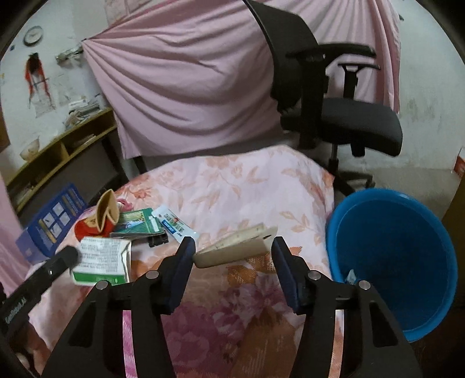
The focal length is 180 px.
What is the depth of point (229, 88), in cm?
81.9
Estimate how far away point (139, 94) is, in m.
0.868
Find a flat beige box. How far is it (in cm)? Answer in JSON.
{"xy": [237, 247], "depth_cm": 11.6}
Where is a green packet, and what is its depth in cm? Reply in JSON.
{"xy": [139, 222], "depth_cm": 20.6}
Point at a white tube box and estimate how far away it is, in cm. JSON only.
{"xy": [176, 227], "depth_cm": 21.0}
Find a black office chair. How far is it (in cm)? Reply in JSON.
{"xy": [356, 119], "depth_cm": 38.5}
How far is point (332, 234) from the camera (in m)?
0.205
